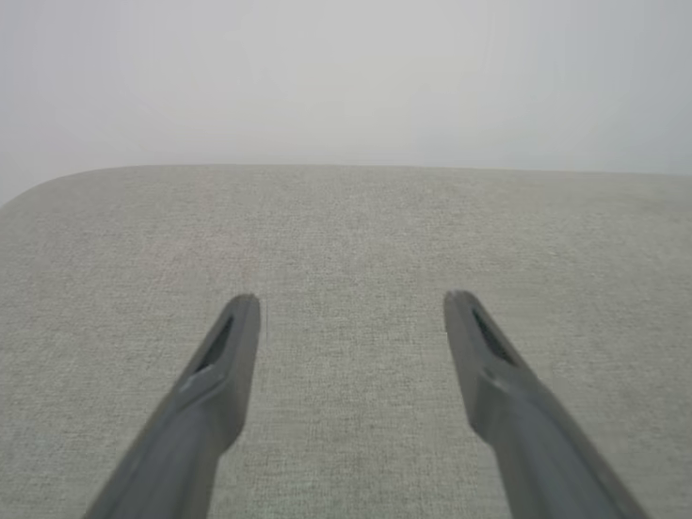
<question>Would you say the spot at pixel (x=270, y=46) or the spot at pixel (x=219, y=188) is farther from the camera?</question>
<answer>The spot at pixel (x=270, y=46)</answer>
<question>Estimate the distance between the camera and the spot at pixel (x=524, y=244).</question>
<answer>12.7 inches</answer>
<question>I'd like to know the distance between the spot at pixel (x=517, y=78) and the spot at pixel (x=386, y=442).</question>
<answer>20.0 inches</answer>
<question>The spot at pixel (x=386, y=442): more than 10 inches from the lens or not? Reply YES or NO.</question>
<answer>NO</answer>
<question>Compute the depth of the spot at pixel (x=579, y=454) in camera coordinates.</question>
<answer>2.5 inches</answer>
